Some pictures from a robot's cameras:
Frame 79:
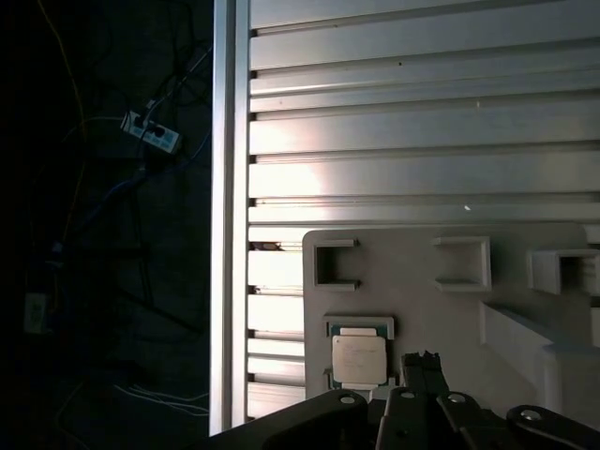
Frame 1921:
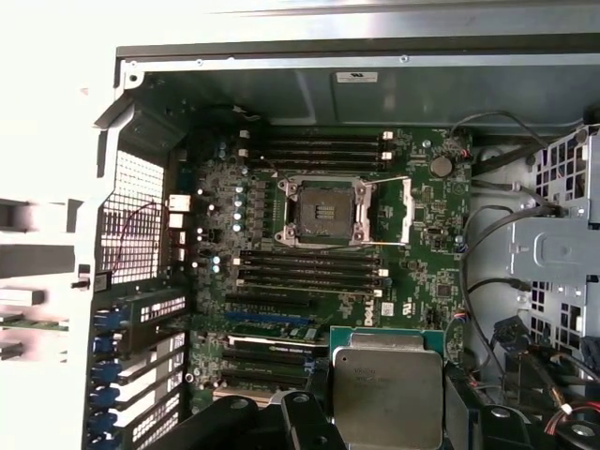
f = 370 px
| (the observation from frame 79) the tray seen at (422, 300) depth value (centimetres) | 28.7 |
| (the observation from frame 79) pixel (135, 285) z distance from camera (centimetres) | 140.6 |
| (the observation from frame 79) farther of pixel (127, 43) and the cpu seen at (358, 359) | pixel (127, 43) |
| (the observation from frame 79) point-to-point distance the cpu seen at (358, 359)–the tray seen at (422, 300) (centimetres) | 6.7 |
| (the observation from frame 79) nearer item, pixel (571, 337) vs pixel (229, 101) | pixel (571, 337) |
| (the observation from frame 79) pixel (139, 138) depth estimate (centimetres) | 142.3 |
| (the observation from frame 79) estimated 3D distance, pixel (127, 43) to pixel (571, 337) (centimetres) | 169.1 |
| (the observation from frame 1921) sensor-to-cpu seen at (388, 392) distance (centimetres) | 14.5 |
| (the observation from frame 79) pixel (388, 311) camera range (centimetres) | 29.4 |
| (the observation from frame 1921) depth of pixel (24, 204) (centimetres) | 46.1 |
